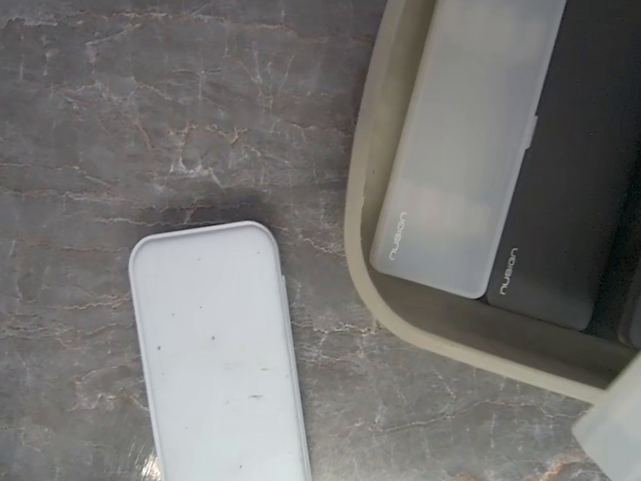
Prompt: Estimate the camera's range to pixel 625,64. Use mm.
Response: 275 millimeters

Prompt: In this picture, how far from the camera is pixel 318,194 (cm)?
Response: 29.2 centimeters

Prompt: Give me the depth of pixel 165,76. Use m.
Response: 0.287 meters

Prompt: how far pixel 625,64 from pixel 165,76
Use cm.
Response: 28.2 centimeters

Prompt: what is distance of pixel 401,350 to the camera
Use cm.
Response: 29.2 centimeters

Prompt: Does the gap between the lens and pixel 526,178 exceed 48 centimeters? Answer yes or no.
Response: no

